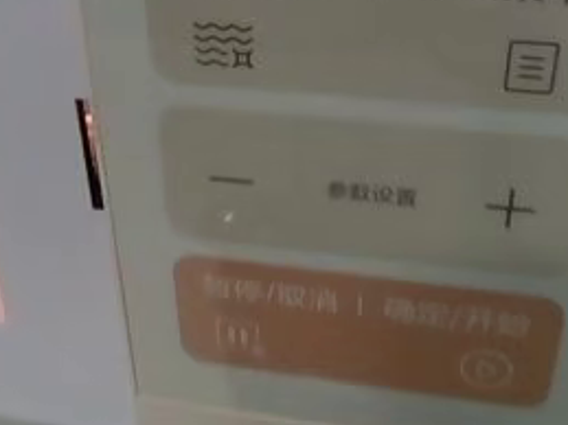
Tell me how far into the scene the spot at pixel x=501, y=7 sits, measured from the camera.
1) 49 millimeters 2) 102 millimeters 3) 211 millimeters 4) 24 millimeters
2) 102 millimeters
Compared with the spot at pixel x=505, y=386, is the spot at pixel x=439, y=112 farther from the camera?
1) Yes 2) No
2) No
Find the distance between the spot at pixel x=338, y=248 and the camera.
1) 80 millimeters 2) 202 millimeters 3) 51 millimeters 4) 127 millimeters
4) 127 millimeters
